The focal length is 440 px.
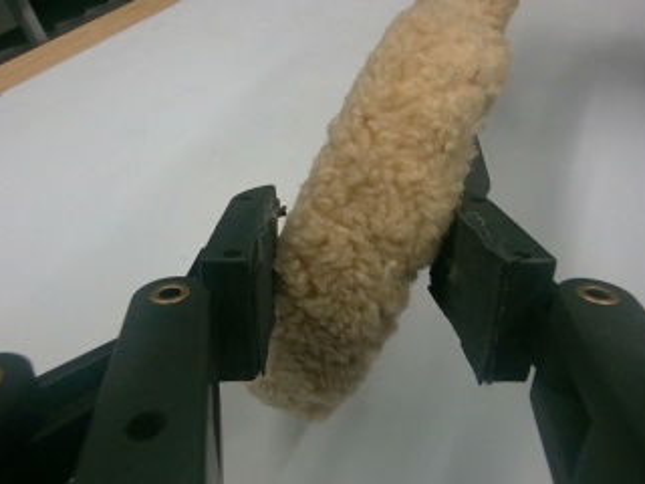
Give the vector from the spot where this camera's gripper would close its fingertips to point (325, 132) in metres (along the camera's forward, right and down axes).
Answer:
(0.187, -0.004, -0.069)

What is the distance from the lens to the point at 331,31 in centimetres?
41.2

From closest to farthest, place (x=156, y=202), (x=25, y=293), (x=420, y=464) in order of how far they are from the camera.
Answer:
(x=420, y=464) → (x=25, y=293) → (x=156, y=202)

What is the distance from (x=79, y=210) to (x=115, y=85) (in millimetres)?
150

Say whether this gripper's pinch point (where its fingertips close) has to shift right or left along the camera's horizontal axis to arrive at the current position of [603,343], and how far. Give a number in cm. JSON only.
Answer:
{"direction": "right", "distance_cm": 3.6}

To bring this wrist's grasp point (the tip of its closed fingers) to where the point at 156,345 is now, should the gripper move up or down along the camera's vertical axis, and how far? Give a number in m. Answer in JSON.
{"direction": "down", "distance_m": 0.020}

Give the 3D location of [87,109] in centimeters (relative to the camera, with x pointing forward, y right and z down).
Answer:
(32.7, -17.5, -9.8)

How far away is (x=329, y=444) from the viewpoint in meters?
0.159

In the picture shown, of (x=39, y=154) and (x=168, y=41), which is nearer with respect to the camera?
(x=39, y=154)

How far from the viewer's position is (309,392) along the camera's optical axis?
0.111 meters

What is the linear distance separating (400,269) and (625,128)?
276 mm

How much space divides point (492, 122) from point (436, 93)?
8.74 inches

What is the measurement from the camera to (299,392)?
0.369ft

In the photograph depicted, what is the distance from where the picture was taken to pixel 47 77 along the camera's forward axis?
366 millimetres

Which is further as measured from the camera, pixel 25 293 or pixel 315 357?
pixel 25 293

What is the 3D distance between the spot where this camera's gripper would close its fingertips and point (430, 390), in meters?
0.096

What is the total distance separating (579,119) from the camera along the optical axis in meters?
0.294

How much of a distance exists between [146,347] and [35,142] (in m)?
0.302

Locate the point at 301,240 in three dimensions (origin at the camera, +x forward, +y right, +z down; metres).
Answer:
(0.099, -0.005, 0.000)

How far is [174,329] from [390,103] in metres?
0.068

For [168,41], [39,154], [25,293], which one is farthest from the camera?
[168,41]

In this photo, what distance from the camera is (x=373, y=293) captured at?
9.8 cm

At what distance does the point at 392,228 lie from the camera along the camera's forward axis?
0.316 feet

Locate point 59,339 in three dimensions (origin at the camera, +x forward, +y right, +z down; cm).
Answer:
(19.4, -11.6, 4.3)

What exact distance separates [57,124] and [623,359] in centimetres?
35.9

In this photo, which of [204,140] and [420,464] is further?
[204,140]

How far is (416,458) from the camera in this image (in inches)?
6.08
